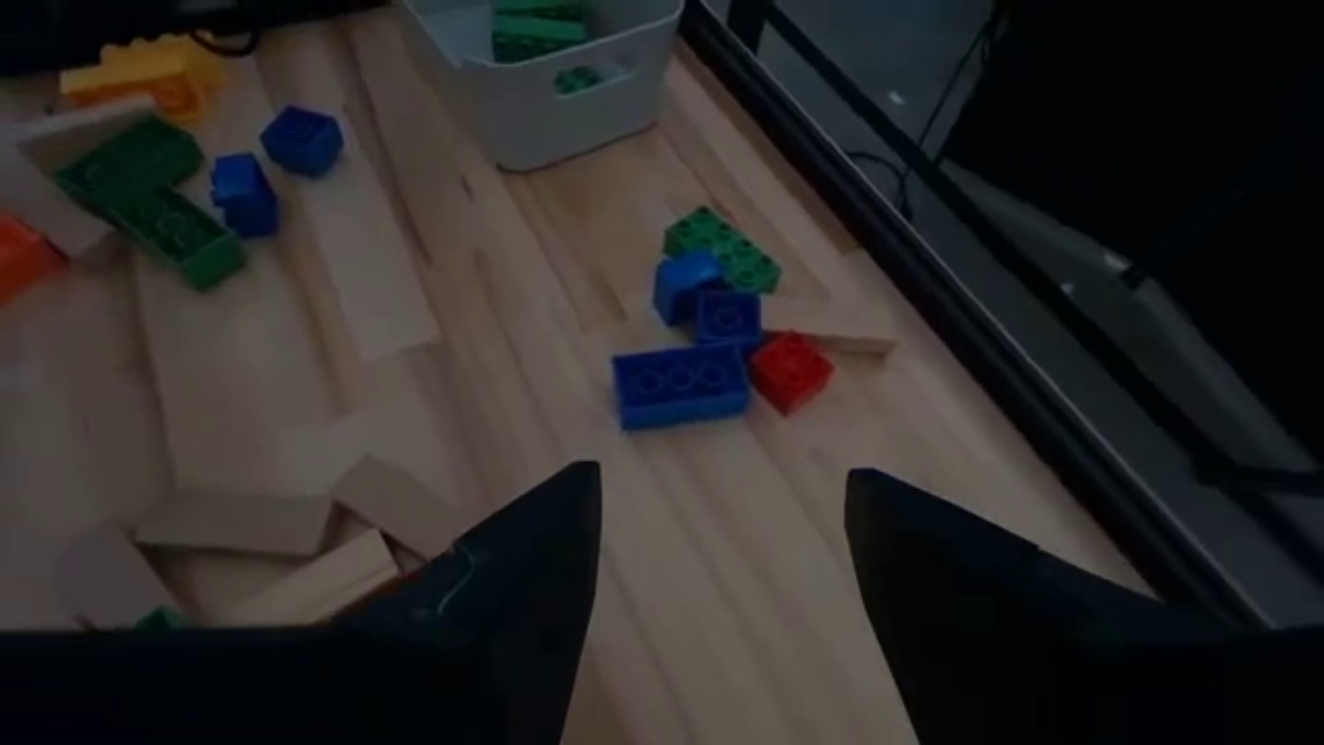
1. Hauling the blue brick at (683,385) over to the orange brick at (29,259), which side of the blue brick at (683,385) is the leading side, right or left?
left
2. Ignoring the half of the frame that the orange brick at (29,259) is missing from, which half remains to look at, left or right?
left
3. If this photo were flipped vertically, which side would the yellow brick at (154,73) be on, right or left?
left
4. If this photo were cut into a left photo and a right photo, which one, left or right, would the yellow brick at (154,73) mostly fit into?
left
